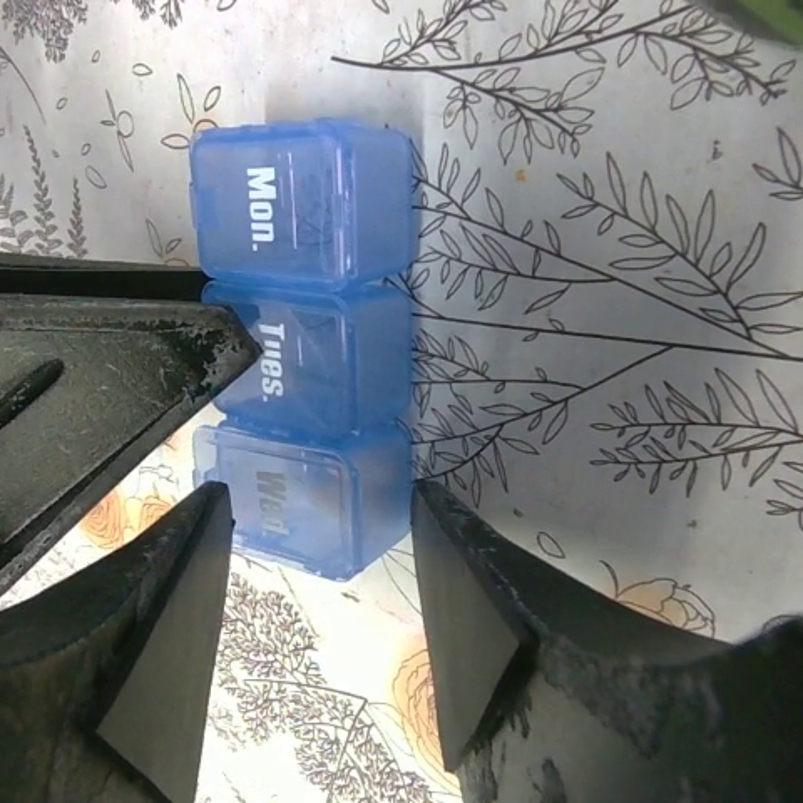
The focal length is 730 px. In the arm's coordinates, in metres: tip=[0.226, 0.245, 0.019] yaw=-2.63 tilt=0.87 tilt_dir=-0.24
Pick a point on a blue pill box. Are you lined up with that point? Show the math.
Blue pill box: at (300, 184)
Where the gripper would land if lowered vertically: (320, 498)
Gap right in the image ≈ 0.002 m
Gap up in the image ≈ 0.062 m
Image right, in the arm's axes = (cos(yaw), sin(yaw)) = (cos(-2.63), sin(-2.63)) = (-0.872, -0.490)
Image up, in the arm's axes = (-sin(yaw), cos(yaw)) = (0.490, -0.872)
Move = gap right × image right + gap up × image up = 0.002 × (-0.872, -0.490) + 0.062 × (0.490, -0.872) = (0.029, -0.055) m
Goal = tip + move = (0.226, 0.245) + (0.029, -0.055) = (0.255, 0.190) m
Length of the move = √(0.029² + (-0.055)²) = 0.062 m
Lined up (within 0.02 m)? 0.062 ≥ 0.02, so no
